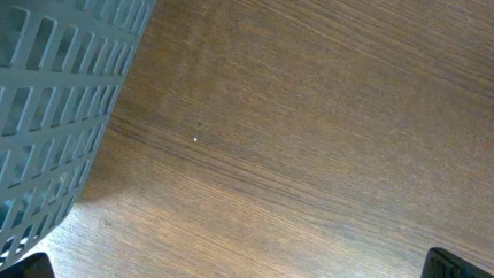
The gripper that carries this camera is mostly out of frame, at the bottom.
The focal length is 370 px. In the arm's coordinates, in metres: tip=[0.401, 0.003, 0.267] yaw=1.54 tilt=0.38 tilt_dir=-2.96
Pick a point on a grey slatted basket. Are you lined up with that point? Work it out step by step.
Grey slatted basket: at (12, 16)
Going straight down, the gripper lands at: (263, 152)
Error right in the picture ≈ -0.099 m
Error up in the picture ≈ 0.079 m
Picture right, in the arm's axes = (cos(yaw), sin(yaw)) = (cos(1.54), sin(1.54)) = (0.031, 1.000)
Picture up, in the arm's axes = (-sin(yaw), cos(yaw)) = (-1.000, 0.031)
Move = error right × picture right + error up × picture up = -0.099 × (0.031, 1.000) + 0.079 × (-1.000, 0.031) = (-0.082, -0.097) m
Target = tip + move = (0.401, 0.003) + (-0.082, -0.097) = (0.319, -0.094) m
Length of the move = √((-0.082)² + (-0.097)²) = 0.127 m
Lined up (within 0.02 m)? 0.127 ≥ 0.02, so no
